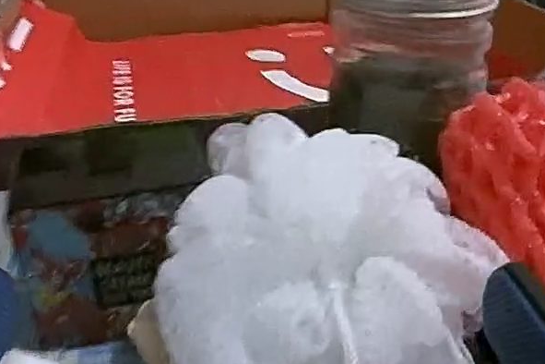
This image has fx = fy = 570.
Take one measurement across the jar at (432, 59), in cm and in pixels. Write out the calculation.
Actual size ≈ 5.1 cm
Edge pixels: (334, 56), (486, 62)
Size in the image = √((486 − 334)² + (62 − 56)²) = 152 px
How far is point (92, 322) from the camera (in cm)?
17.9
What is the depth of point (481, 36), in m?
0.17
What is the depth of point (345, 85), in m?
0.19
